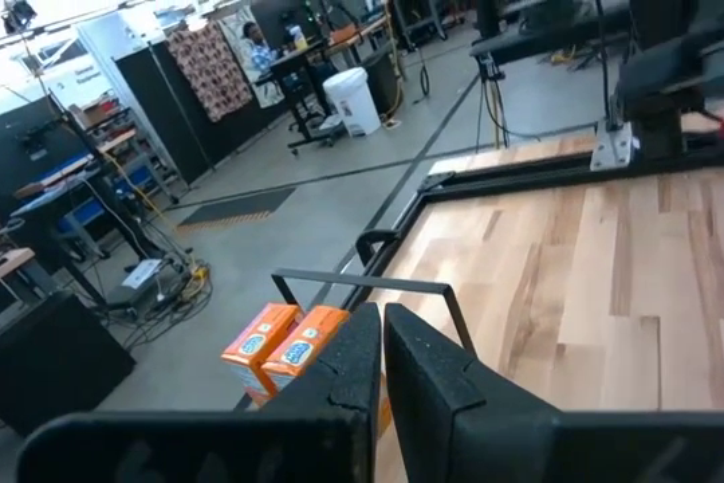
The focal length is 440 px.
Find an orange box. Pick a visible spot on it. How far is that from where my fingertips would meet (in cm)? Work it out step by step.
Where the fingertips would meet: pixel (381, 321), depth ≈ 11.0 cm
Orange box: pixel (264, 334), depth ≈ 38.0 cm
Forward = object depth − fingertip depth = 38.0 − 11.0 = 27.0 cm
Right of the fingertips ≈ -7.7 cm
Down from the fingertips ≈ 5.9 cm
Distance = √(forward² + right² + down²) = √(27.0² + (-7.7)² + 5.9²) = 28.7 cm
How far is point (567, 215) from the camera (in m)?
0.61
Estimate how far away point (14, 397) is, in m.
2.04
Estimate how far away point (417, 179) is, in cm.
305.2
